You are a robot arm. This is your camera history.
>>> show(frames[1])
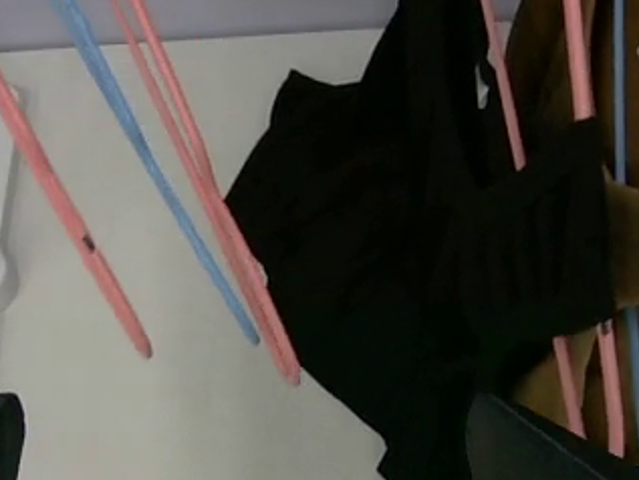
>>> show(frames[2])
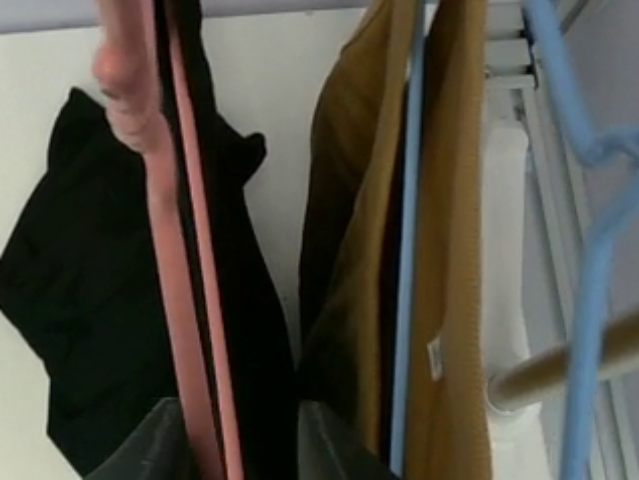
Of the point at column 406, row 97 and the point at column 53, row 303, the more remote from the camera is the point at column 53, row 303.
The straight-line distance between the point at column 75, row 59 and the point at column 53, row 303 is 18.4 centimetres.
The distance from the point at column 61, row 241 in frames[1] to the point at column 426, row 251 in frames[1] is 30.1 centimetres.
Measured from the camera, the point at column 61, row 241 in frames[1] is 64.1 centimetres away.
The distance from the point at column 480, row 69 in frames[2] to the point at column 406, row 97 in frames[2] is 3.6 centimetres.
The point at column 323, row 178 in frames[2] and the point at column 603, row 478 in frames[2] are 30.9 centimetres apart.
